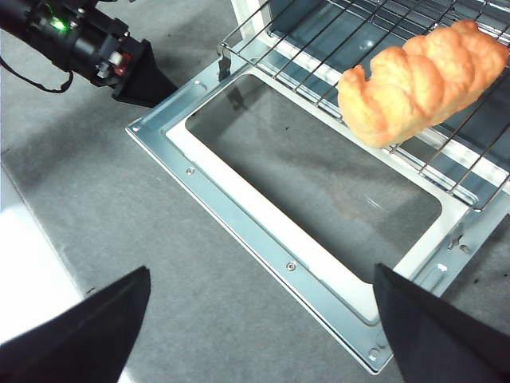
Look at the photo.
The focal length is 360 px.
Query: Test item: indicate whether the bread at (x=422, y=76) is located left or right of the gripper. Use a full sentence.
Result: With respect to the fingers, the bread at (x=422, y=76) is located on the right.
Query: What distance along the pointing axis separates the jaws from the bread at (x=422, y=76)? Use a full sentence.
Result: Along the tool axis, the bread at (x=422, y=76) sits beyond the tool tip by 125 millimeters.
